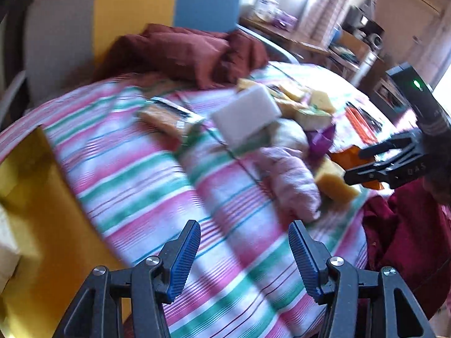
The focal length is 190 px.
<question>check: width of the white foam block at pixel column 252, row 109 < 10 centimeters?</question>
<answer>Yes</answer>
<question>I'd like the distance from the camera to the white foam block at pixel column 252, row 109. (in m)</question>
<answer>About 0.265 meters</answer>
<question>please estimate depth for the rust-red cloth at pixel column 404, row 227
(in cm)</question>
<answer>About 18.6 centimeters</answer>
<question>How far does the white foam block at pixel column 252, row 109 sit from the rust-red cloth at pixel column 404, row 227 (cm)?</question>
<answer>About 27.7 centimeters</answer>
